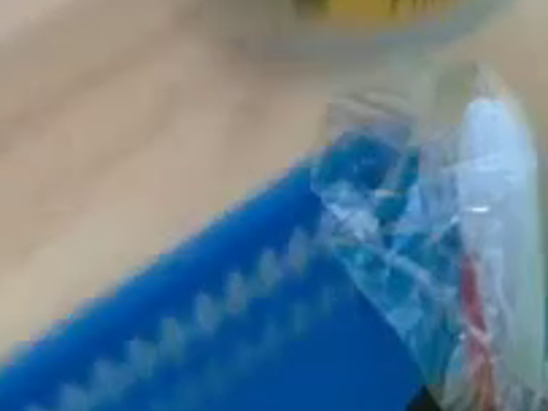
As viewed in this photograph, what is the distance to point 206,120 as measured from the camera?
0.738 ft

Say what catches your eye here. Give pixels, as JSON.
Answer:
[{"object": "clear wrapper", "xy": [479, 266]}]

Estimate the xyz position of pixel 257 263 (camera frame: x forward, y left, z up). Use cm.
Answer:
(16.1, 0.2, -1.1)

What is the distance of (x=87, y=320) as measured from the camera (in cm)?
15.4

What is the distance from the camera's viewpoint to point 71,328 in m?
0.154

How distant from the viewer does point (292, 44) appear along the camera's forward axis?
0.712ft

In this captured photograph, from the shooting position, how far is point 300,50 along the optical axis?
21.9cm

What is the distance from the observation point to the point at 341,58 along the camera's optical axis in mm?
219

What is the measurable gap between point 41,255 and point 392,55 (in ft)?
0.319

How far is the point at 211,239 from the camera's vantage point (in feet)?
0.509

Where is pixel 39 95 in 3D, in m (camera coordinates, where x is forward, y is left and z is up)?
(0.234, 0.057, 0.027)

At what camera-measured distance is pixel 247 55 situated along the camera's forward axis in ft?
0.754
